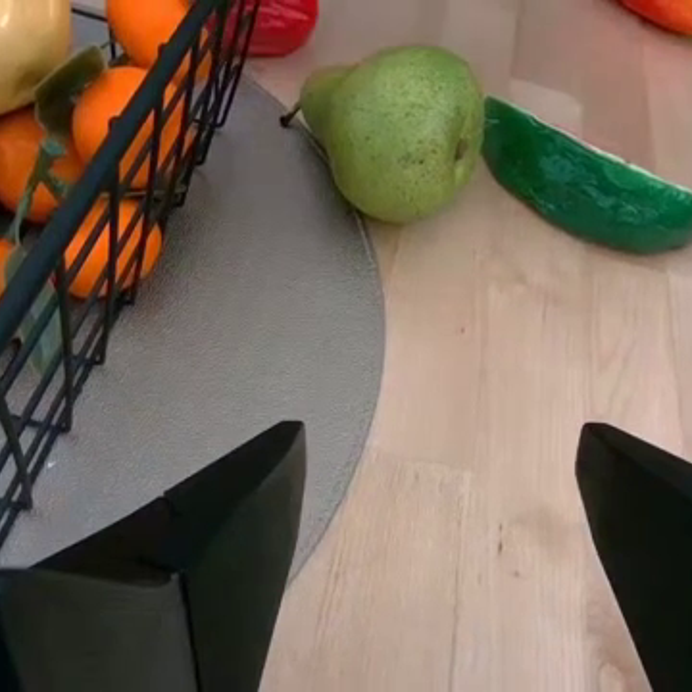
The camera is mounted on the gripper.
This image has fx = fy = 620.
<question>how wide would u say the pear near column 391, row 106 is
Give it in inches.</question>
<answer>I'd estimate 2.9 in.</answer>
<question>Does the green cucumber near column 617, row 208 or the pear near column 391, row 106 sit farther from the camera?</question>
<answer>I think the green cucumber.</answer>
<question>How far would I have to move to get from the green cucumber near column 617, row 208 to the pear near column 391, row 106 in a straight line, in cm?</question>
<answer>~13.3 cm</answer>
